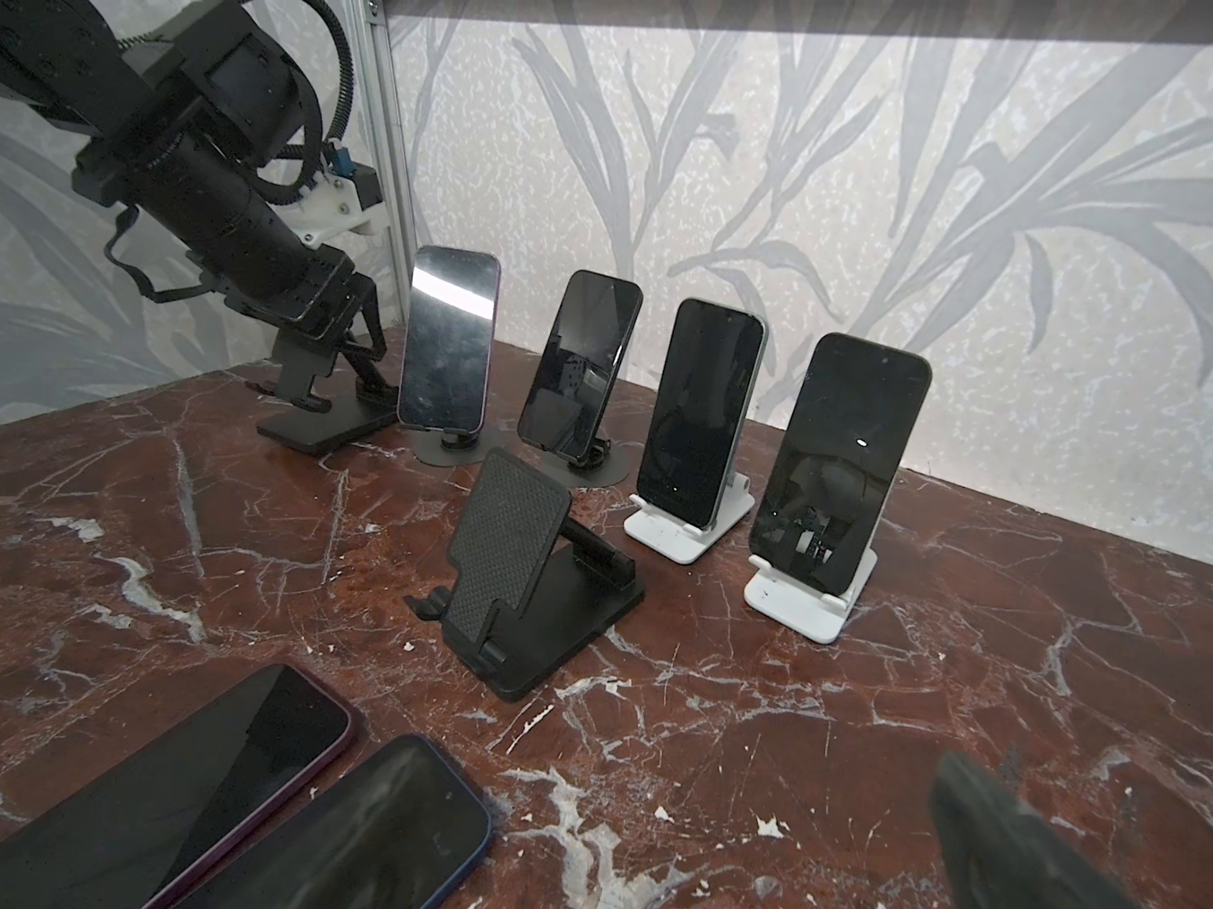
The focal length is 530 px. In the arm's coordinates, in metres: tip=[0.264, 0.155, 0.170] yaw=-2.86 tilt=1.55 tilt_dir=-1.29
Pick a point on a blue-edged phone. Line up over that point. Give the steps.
Blue-edged phone: pixel (356, 869)
Where the gripper would land: below the picture
Gap right in the picture ≈ -0.045 m
Gap up in the picture ≈ -0.020 m (as if seen from straight overhead; perspective puts the point's pixel above the landing spot)
Picture right, in the arm's axes = (cos(yaw), sin(yaw)) = (cos(-2.86), sin(-2.86)) = (-0.961, -0.278)
Picture up, in the arm's axes = (-sin(yaw), cos(yaw)) = (0.278, -0.961)
Move = gap right × picture right + gap up × picture up = -0.045 × (-0.961, -0.278) + (-0.020) × (0.278, -0.961) = (0.038, 0.032) m
Target = tip + move = (0.264, 0.155) + (0.038, 0.032) = (0.302, 0.187) m
Length of the move = √(0.038² + 0.032²) = 0.050 m
Already lined up (within 0.02 m)? 0.050 ≥ 0.02, so no
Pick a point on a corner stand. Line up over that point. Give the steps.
Corner stand: pixel (659, 530)
Where the gripper would land: below the picture
Gap right in the picture ≈ -0.008 m
Gap up in the picture ≈ 0.285 m
Picture right, in the arm's axes = (cos(yaw), sin(yaw)) = (cos(-2.86), sin(-2.86)) = (-0.961, -0.278)
Picture up, in the arm's axes = (-sin(yaw), cos(yaw)) = (0.278, -0.961)
Move = gap right × picture right + gap up × picture up = -0.008 × (-0.961, -0.278) + 0.285 × (0.278, -0.961) = (0.087, -0.272) m
Target = tip + move = (0.264, 0.155) + (0.087, -0.272) = (0.351, -0.117) m
Length of the move = √(0.087² + (-0.272)²) = 0.286 m
Already lined up (within 0.02 m)? 0.286 ≥ 0.02, so no
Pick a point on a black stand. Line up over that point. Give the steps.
Black stand: pixel (513, 592)
Where the gripper would land: below the picture
Gap right in the picture ≈ -0.078 m
Gap up in the picture ≈ 0.150 m
Picture right, in the arm's axes = (cos(yaw), sin(yaw)) = (cos(-2.86), sin(-2.86)) = (-0.961, -0.278)
Picture up, in the arm's axes = (-sin(yaw), cos(yaw)) = (0.278, -0.961)
Move = gap right × picture right + gap up × picture up = -0.078 × (-0.961, -0.278) + 0.150 × (0.278, -0.961) = (0.117, -0.122) m
Target = tip + move = (0.264, 0.155) + (0.117, -0.122) = (0.381, 0.033) m
Length of the move = √(0.117² + (-0.122)²) = 0.169 m
Already lined up (within 0.02 m)? 0.169 ≥ 0.02, so no
